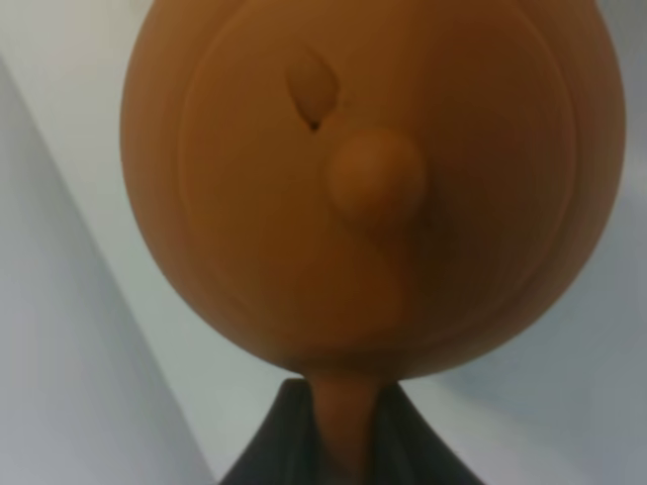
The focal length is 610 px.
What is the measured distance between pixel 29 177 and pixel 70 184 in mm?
22

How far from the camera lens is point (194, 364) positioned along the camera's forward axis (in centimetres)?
34.0

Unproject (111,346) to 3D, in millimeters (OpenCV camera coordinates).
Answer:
(-131, 66, 385)

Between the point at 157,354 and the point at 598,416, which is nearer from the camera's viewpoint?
the point at 598,416

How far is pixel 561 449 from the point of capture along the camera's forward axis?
0.642ft

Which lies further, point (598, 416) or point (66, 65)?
point (66, 65)

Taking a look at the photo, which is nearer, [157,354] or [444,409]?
[444,409]

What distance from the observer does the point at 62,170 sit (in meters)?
0.353

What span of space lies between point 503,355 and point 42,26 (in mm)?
264

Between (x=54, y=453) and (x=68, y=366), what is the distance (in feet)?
0.178

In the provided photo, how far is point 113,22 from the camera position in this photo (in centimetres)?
26.5

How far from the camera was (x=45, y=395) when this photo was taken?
1.219ft

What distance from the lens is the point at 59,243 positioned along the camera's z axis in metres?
0.362

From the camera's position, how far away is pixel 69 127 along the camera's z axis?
329 mm

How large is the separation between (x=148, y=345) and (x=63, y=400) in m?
0.062

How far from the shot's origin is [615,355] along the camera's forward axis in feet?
0.559

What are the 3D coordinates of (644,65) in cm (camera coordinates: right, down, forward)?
(7.1, -3.8, 13.6)

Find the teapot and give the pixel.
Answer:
(374, 182)
